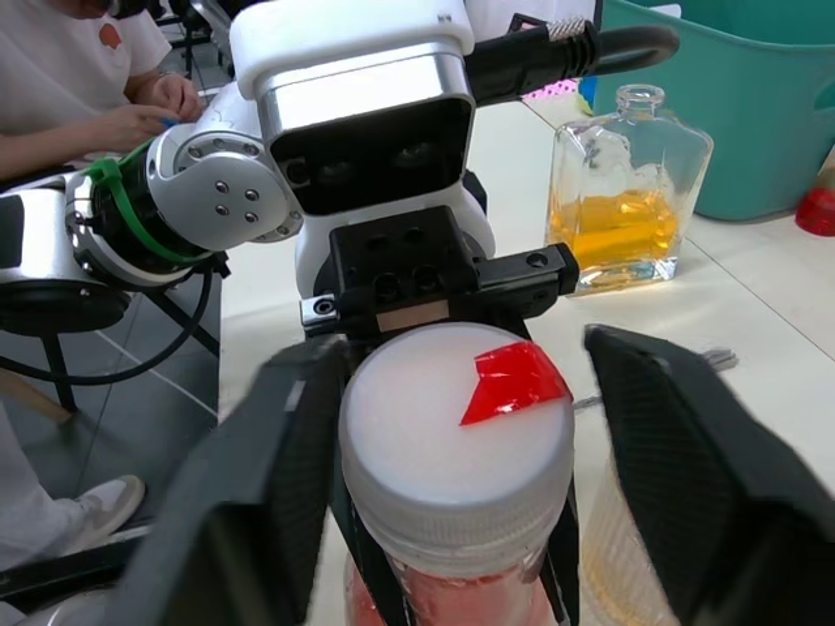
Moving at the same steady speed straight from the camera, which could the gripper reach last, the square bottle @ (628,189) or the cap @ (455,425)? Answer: The square bottle.
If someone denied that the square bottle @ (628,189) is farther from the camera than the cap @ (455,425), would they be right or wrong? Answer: Wrong.
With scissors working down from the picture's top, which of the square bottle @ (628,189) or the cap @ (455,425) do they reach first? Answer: The square bottle.
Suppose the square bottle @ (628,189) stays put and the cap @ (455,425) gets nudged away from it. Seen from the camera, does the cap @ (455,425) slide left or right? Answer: Left.
